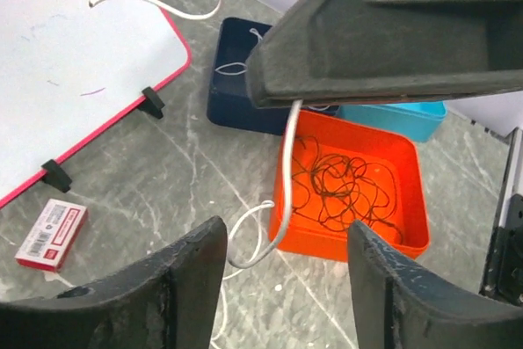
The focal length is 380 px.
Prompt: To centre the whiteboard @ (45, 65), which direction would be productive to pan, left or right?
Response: left

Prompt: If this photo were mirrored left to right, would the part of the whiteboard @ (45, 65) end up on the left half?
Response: no

